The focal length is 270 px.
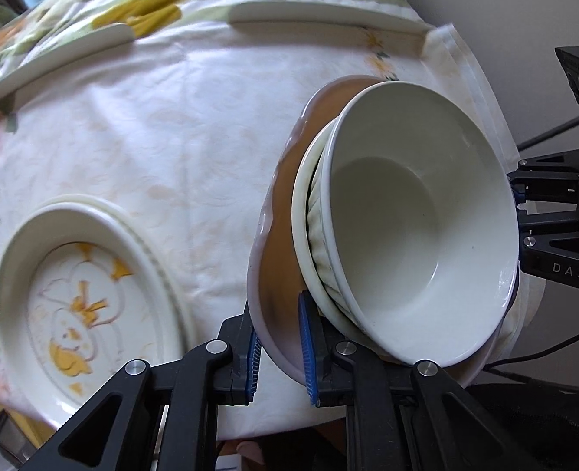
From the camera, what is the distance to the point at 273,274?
0.10m

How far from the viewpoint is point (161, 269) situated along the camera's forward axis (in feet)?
0.47

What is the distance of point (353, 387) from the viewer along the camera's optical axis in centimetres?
6.6

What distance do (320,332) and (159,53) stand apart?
11.03 inches

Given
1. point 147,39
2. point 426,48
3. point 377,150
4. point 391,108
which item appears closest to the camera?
point 391,108

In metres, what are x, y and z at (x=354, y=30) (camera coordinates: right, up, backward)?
(0.078, 0.237, -0.235)

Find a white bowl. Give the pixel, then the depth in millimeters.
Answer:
[421, 224], 137 millimeters

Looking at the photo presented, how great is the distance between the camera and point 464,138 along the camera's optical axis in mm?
108

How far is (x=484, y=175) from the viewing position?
0.11m

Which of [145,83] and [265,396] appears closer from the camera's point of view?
[265,396]

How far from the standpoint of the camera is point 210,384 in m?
0.06

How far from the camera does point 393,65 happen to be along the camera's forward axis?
245 millimetres

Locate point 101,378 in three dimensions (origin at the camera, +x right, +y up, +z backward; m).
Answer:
(-0.134, -0.105, -0.135)

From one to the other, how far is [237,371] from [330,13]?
32.3 centimetres

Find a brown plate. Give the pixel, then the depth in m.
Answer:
[278,241], 0.098 m

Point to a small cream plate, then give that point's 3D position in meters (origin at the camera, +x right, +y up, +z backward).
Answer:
(304, 224), at (0.005, 0.004, -0.090)

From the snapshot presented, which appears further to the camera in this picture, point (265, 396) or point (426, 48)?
point (426, 48)

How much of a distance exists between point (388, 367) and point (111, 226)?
0.506ft

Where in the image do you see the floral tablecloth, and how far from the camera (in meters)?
(178, 146), 0.191 meters

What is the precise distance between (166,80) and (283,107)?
11.4cm

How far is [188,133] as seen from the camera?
19.4 cm
